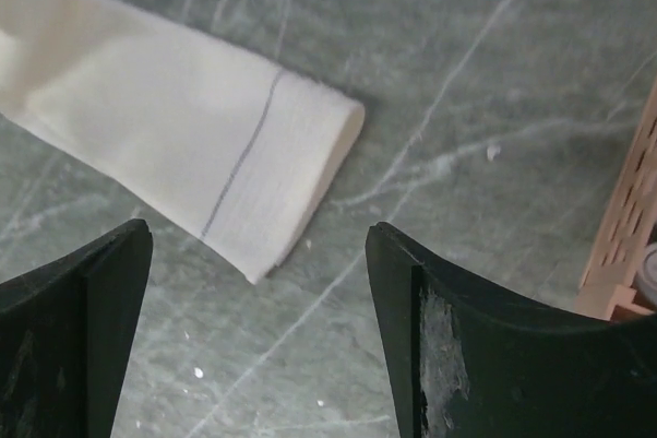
Operator: Is the towel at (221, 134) further left than the gripper is?
A) No
B) Yes
Robot: B
Operator: If the gripper moves 0.09 m in the direction it points, is it still short of the towel, or not?
A) No
B) Yes
Robot: B
